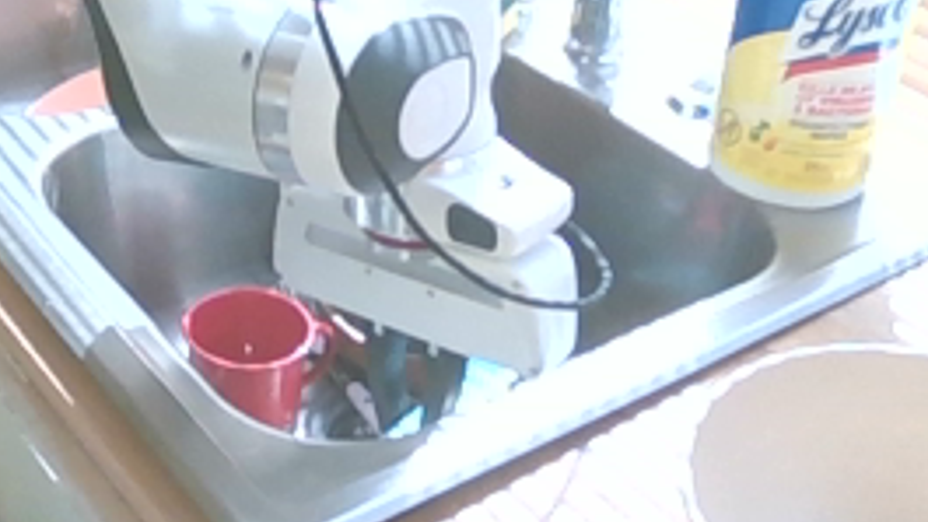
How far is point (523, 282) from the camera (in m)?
0.735
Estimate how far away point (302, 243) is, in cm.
84.7
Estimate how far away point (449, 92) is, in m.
0.667
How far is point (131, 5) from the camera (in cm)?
65.6
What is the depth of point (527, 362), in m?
0.764
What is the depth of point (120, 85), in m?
0.688
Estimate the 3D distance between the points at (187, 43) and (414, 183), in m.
0.149
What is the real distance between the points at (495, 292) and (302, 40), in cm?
20.0
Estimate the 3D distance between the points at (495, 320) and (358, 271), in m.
0.097
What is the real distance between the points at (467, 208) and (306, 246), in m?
0.146
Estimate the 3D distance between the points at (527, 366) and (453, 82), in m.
0.180
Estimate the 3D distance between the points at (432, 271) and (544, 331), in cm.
7.7
